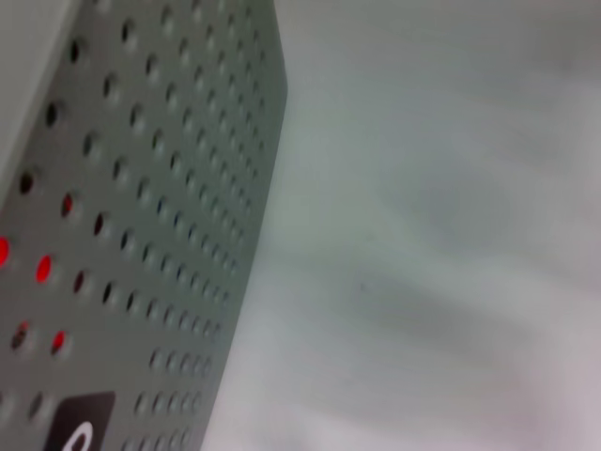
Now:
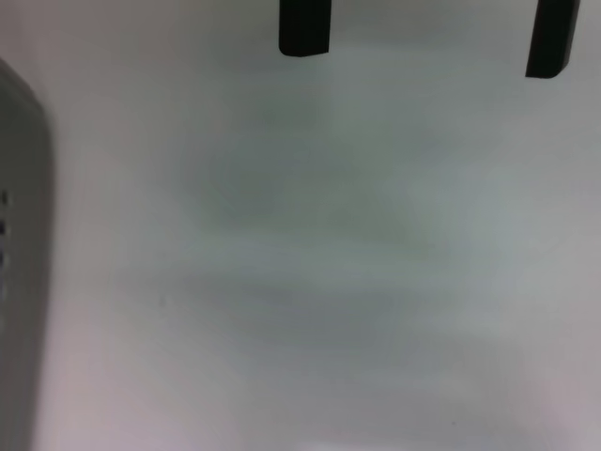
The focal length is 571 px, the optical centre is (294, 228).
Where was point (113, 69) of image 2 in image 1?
[344, 38]
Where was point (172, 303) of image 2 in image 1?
[367, 286]
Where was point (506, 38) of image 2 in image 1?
out of view
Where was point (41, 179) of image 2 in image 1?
[272, 135]
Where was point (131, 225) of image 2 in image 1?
[337, 198]
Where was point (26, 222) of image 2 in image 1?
[258, 173]
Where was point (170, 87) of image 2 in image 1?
[400, 69]
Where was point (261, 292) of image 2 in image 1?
[463, 298]
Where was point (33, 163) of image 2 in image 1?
[272, 117]
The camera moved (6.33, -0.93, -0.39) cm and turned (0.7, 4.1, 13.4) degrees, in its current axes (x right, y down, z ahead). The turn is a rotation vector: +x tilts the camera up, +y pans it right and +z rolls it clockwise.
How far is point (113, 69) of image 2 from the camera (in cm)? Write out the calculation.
In image 1: (344, 38)
Lens distortion: small
Without the rotation = (344, 38) rotated by (-0.7, -4.1, -13.4) degrees = (259, 44)
Disparity in x = 259 − 113 = 146 px
Pixels from centre = 259 − 294 = -35 px
Depth = (focal length × move right − pixels from centre × move ahead) ÷ disparity = (571 × 6.33 − (-35) × (-0.39)) ÷ 146 = (3614.43 − 13.65) ÷ 146 = 3600.78 ÷ 146 = 24.7 cm
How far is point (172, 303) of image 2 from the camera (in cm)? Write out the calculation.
In image 1: (367, 286)
Lens distortion: small
Without the rotation = (367, 286) rotated by (-0.7, -4.1, -13.4) degrees = (338, 279)
Disparity in x = 338 − 172 = 166 px
Pixels from centre = 338 − 294 = 44 px
Depth = (focal length × move right − pixels from centre × move ahead) ÷ disparity = (571 × 6.33 − 44 × (-0.39)) ÷ 166 = (3614.43 − (-17.16)) ÷ 166 = 3631.59 ÷ 166 = 21.9 cm
